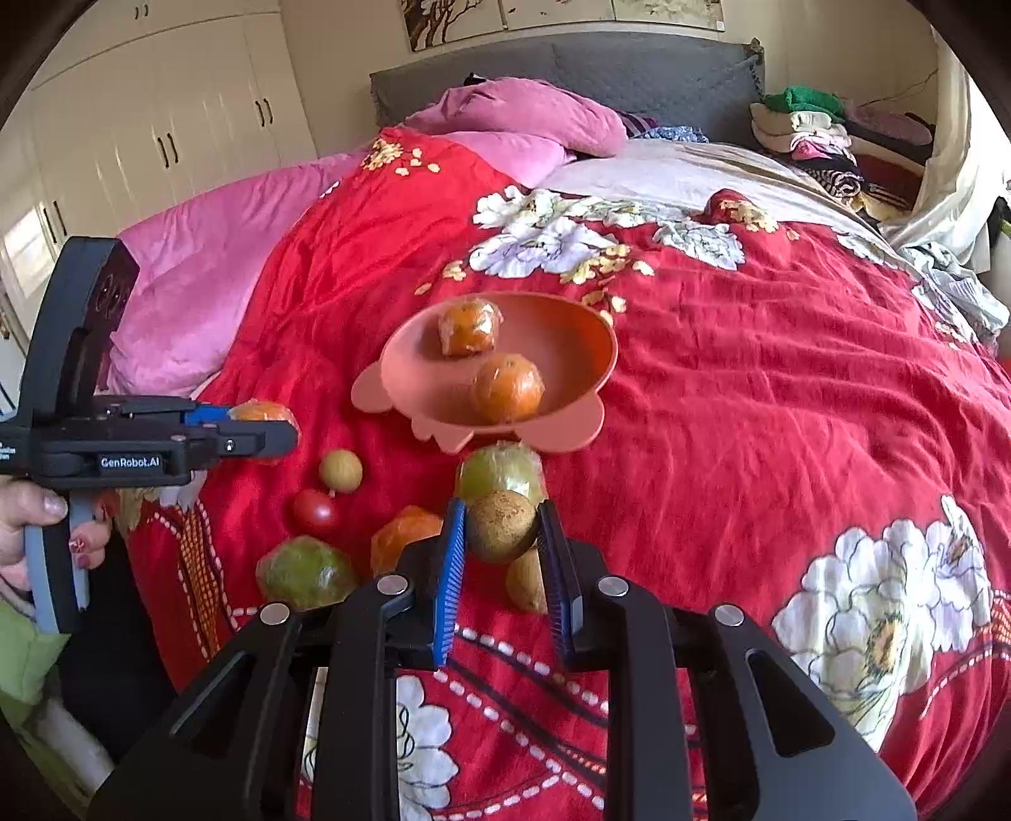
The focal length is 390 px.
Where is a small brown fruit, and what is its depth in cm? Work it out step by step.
Location: (503, 526)
Edge pixels: (501, 490), (501, 564)
Apparent size = 564 - 490 = 74 px
Physical size ≈ 2.2 cm
Distance = focal length * physical size / apparent size = 390 * 2.2 / 74 = 11.6 cm
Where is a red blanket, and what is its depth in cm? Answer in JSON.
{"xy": [759, 410], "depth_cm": 18.4}
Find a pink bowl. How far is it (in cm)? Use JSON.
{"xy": [588, 344], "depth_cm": 24.6}
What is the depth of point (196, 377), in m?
0.346
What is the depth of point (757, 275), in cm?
30.1
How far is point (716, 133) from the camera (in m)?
1.266
